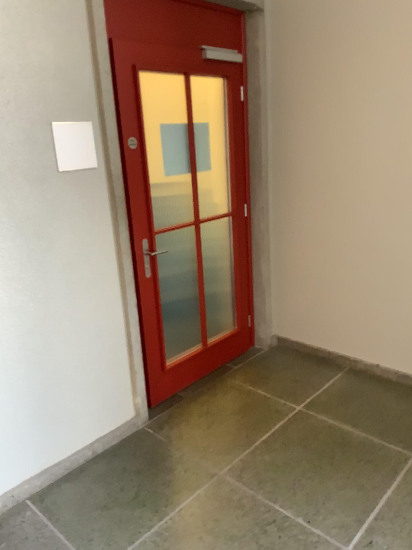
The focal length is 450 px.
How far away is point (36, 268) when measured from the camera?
207 cm

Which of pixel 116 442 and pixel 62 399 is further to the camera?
pixel 116 442

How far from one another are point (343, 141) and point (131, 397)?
2.06 metres

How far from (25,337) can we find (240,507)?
1.24 metres

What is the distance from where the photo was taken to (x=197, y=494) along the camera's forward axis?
2.10m

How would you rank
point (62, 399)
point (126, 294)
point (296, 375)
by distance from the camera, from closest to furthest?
point (62, 399)
point (126, 294)
point (296, 375)

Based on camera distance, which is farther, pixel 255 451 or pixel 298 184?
pixel 298 184

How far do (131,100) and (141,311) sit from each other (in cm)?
117

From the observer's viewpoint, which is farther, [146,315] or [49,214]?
[146,315]

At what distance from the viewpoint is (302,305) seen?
11.2ft

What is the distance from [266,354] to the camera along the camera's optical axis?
3473 millimetres

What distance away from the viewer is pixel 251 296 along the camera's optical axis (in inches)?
136

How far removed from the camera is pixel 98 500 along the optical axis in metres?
2.10

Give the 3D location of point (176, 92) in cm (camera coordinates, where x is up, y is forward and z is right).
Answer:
(106, 269, -17)

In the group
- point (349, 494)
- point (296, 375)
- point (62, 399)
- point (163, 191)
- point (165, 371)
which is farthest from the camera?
point (296, 375)

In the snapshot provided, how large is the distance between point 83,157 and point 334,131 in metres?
1.63

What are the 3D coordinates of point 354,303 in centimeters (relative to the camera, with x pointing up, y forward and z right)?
(-23, 309, 103)

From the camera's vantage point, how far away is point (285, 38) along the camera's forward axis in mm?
2971

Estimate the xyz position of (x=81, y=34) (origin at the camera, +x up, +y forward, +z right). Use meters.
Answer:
(1.09, 2.08, -0.57)

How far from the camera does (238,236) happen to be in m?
3.25

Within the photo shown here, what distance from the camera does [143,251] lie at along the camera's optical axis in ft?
8.48

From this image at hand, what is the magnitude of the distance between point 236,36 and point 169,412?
2451 mm

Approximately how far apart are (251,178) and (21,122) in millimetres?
1786
